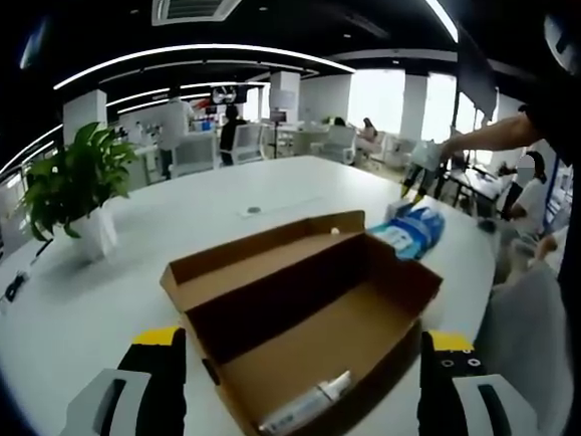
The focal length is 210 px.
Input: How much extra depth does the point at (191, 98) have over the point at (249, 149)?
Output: 2.73 meters
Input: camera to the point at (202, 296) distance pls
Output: 0.22 meters
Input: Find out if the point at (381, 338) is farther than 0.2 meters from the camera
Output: Yes
